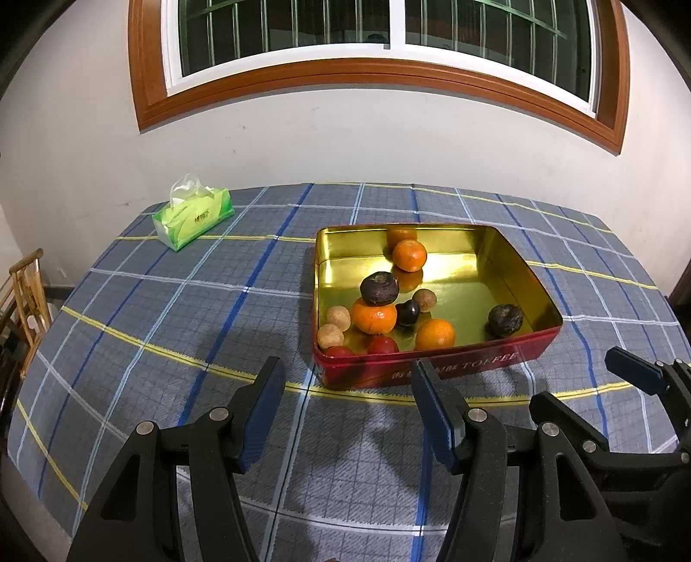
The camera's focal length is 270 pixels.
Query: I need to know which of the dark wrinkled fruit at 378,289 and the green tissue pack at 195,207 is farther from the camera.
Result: the green tissue pack
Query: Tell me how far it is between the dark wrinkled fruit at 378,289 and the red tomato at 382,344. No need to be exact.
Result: 5 cm
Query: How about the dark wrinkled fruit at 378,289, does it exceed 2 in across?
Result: no
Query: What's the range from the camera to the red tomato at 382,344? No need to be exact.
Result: 22 cm
